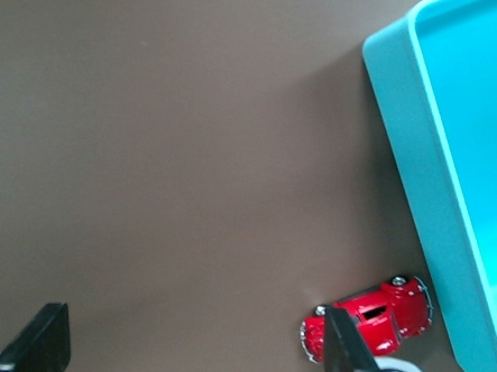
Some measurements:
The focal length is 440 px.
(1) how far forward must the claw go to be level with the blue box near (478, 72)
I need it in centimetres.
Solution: 12.1
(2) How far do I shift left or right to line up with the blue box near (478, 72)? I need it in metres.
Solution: right: 0.171
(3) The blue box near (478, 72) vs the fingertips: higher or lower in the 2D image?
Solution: higher
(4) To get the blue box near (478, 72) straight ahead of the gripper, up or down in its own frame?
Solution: up
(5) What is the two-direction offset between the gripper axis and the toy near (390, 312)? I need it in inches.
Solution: right: 4.5, down: 1.9
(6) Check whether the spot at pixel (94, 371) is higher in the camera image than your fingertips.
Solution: no
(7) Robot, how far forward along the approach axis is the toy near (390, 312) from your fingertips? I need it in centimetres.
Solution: 10.1
